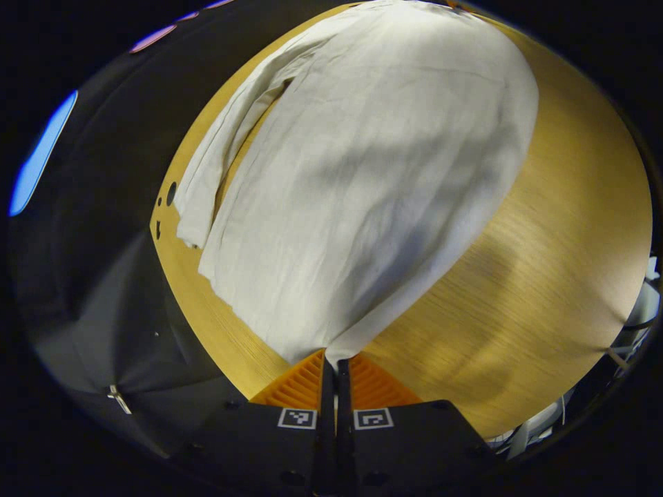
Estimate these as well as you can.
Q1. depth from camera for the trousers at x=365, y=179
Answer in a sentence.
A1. It's roughly 130 millimetres from the lens.

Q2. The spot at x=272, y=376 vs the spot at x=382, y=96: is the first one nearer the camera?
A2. No

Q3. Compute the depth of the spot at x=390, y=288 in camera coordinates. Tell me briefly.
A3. Roughly 118 millimetres from the viewpoint.

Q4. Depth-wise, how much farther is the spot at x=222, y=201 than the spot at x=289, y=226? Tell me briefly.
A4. By about 67 millimetres.

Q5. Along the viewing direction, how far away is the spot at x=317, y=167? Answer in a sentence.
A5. It's 151 millimetres away.

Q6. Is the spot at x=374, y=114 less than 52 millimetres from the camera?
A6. No

